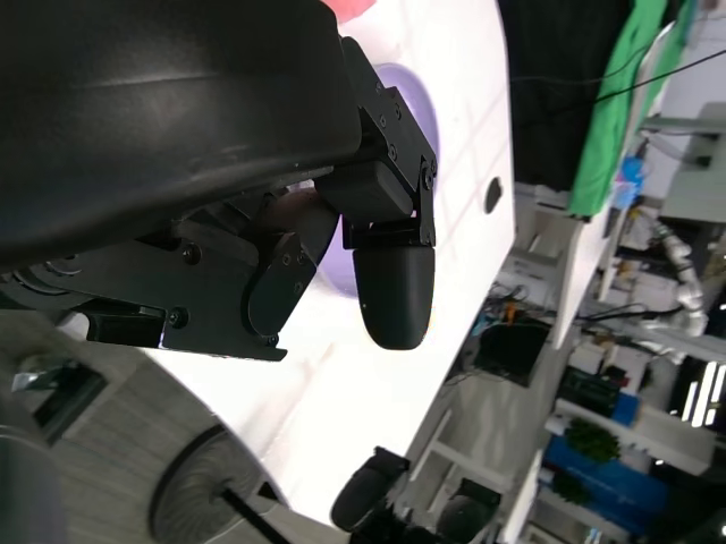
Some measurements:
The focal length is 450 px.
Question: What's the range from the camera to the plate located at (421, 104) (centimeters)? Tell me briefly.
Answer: Looks like 41.2 centimeters.

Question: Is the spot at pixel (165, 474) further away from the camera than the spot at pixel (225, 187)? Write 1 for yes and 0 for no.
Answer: 1

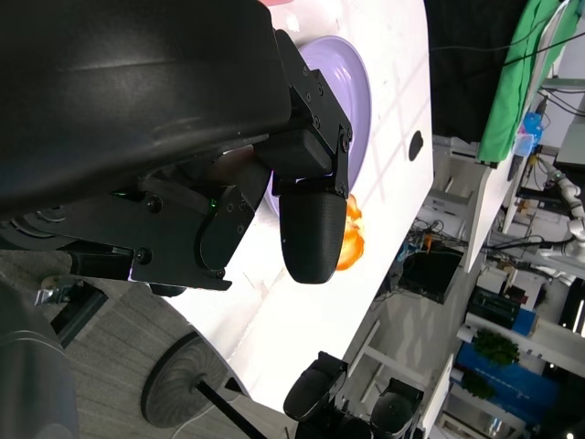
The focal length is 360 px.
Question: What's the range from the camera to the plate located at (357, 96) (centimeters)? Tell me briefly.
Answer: Looks like 43.3 centimeters.

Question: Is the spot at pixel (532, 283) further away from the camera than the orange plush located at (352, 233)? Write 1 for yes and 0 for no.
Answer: 1

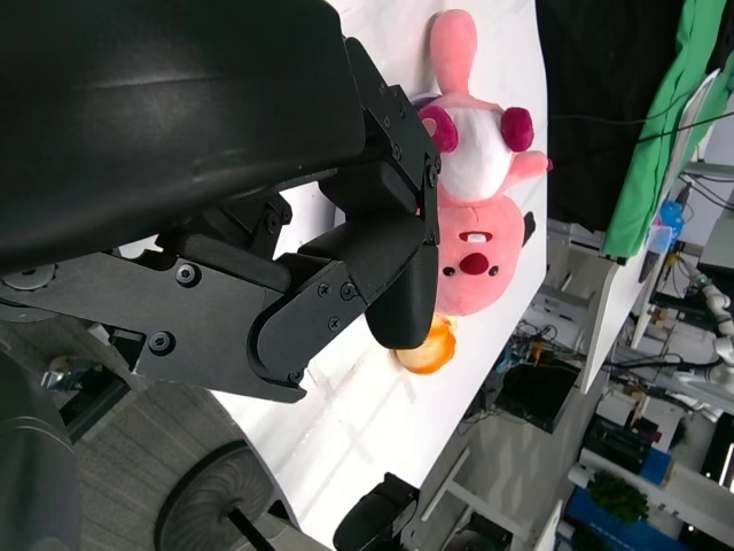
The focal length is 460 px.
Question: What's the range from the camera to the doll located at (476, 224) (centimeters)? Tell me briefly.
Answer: Looks like 36.0 centimeters.

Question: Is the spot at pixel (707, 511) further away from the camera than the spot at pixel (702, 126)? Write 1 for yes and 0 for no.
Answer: 1

